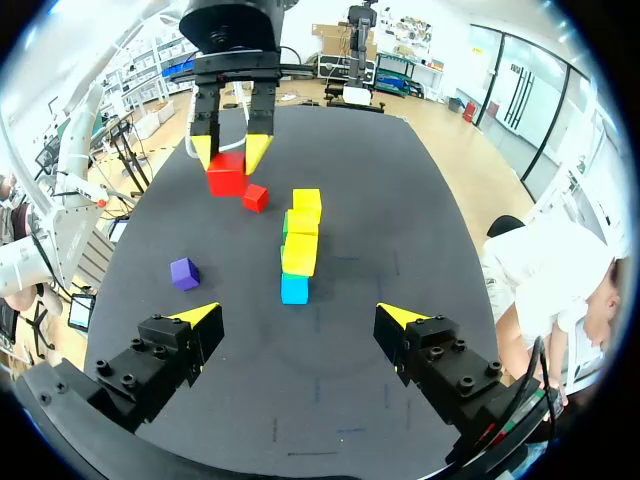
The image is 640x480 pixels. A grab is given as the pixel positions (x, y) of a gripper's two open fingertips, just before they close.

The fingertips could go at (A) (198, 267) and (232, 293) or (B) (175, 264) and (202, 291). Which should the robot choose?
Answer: B

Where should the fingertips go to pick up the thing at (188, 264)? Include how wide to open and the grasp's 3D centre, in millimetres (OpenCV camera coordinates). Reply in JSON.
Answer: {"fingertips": [[168, 286], [207, 264]], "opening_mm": 69, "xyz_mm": [-165, 60, 257]}

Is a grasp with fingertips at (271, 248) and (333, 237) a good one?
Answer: Yes

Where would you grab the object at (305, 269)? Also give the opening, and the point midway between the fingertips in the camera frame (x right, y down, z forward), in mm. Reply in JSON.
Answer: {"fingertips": [[278, 237], [326, 241]], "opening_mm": 54, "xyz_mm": [-5, 8, 237]}

